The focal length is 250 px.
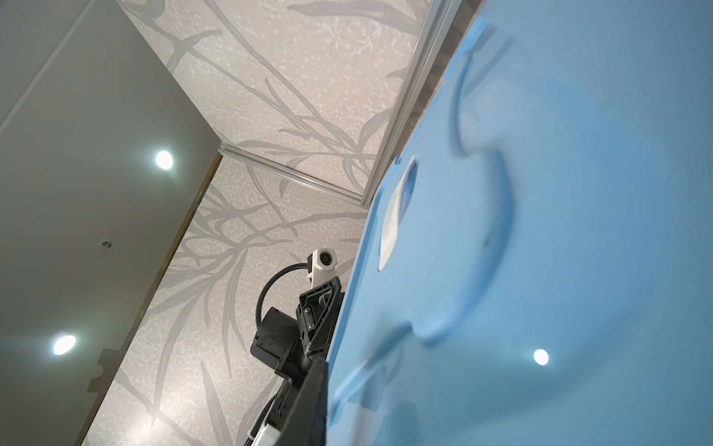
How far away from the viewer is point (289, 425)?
0.063 meters

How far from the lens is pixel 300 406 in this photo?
0.224 feet

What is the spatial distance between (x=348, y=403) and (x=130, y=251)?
2518mm

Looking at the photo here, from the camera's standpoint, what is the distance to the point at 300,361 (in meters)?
0.389

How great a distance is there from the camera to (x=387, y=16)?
0.325m

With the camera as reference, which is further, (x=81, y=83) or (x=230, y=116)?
(x=81, y=83)

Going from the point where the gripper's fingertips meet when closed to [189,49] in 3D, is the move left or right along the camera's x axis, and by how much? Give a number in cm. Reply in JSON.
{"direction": "left", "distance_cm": 31.7}

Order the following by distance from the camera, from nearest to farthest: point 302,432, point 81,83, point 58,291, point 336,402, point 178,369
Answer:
point 302,432, point 336,402, point 178,369, point 81,83, point 58,291

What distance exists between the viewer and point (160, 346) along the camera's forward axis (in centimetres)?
79.1

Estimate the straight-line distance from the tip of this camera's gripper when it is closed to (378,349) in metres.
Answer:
0.025

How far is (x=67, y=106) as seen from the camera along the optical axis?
4.259 ft

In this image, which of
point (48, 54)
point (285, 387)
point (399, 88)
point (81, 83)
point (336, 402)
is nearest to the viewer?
point (336, 402)

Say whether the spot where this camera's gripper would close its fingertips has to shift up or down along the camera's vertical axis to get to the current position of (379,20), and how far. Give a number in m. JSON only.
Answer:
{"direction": "up", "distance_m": 0.304}

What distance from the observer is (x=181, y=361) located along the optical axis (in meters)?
0.787

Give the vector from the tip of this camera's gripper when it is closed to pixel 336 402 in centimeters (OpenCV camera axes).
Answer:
(-0.5, 4.0, 4.2)

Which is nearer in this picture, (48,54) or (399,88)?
(399,88)

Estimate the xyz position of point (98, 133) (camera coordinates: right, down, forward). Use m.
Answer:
(-1.457, -0.502, 1.468)

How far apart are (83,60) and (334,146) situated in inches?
61.75

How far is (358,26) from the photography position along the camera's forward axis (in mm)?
350

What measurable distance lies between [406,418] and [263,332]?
0.336m

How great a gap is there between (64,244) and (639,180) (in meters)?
2.339

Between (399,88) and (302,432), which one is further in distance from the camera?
(399,88)

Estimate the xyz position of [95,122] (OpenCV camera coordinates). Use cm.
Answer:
(-144.0, -54.8, 143.8)

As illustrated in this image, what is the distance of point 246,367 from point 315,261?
0.613 m

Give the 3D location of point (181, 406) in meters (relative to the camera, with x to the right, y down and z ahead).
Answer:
(-0.504, 0.519, 0.763)

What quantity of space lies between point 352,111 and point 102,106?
1.734 m

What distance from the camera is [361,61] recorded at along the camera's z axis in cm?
40.0
